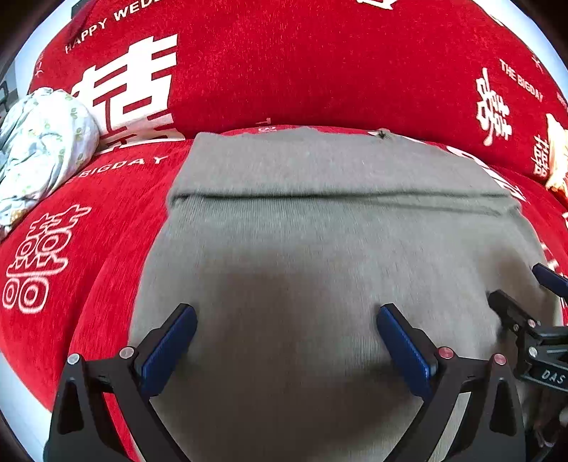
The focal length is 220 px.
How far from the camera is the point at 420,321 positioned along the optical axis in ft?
0.321

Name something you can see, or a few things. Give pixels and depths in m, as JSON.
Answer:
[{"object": "red sofa cover", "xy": [105, 249], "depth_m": 0.174}, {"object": "grey knitted garment", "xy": [337, 231], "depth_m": 0.146}]

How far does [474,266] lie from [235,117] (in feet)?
1.421

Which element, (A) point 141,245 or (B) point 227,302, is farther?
(A) point 141,245

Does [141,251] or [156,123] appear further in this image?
[156,123]

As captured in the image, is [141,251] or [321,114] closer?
[141,251]

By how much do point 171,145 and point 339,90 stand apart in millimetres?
342

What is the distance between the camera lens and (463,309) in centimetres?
9.9

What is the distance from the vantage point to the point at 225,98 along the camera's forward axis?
1.139 feet

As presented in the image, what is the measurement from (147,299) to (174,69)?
44.5 centimetres

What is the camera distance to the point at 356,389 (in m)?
0.079

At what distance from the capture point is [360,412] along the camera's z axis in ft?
0.233

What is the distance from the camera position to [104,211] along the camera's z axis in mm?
212

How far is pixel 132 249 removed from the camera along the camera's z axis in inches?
6.25

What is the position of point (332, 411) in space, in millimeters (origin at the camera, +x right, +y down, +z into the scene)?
(22, 81, 73)

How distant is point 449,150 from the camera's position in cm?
35.6

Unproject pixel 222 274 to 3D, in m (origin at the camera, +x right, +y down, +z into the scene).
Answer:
(-0.036, 0.025, 0.122)

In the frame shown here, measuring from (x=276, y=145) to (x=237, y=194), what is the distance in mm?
105
